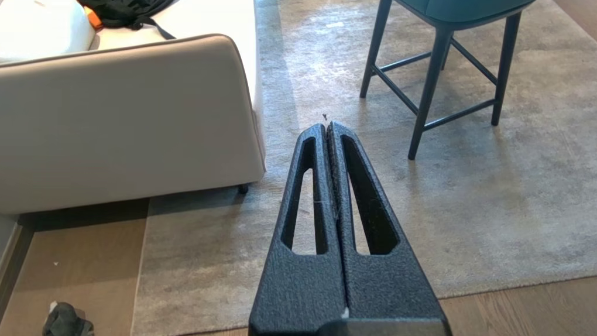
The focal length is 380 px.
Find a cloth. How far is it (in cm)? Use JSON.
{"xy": [66, 324], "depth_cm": 103.3}
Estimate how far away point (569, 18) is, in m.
1.824
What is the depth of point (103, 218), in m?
1.315
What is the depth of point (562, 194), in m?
1.241
